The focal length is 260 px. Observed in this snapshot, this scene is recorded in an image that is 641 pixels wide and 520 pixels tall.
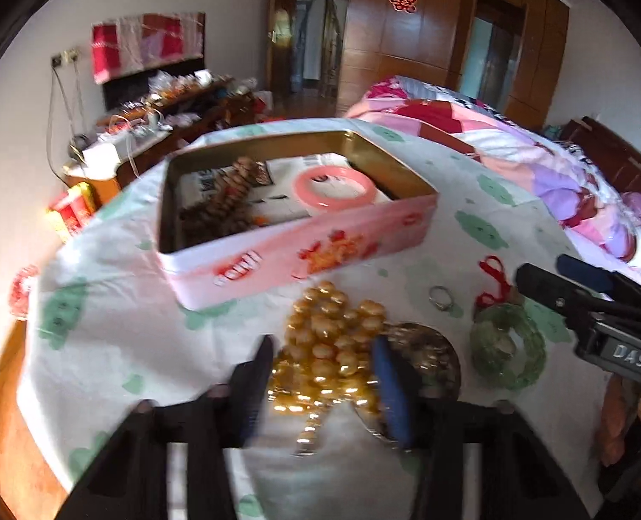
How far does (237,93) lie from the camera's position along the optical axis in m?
1.499

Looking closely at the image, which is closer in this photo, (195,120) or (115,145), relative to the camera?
(115,145)

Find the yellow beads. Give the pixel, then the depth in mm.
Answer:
(329,343), 119 mm

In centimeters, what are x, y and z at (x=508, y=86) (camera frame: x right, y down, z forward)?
(207.4, -199.0, 185.1)

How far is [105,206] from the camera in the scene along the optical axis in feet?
0.692

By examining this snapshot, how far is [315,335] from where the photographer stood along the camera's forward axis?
4.84 inches

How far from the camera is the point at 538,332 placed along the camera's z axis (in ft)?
0.418

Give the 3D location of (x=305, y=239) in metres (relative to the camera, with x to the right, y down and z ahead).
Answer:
(-0.008, -0.012, 0.148)

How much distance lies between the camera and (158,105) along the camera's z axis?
0.901 m

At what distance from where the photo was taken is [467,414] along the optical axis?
0.198ft

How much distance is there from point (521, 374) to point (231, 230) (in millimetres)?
233

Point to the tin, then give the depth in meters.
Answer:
(303, 254), 0.155 meters

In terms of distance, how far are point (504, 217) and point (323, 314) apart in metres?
0.258

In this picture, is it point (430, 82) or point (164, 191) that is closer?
point (164, 191)

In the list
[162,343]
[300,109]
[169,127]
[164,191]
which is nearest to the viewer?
[162,343]

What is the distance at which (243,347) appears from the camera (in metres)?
0.135

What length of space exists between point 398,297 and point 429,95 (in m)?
1.334

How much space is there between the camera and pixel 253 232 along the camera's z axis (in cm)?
13.1

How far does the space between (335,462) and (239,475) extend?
44 mm
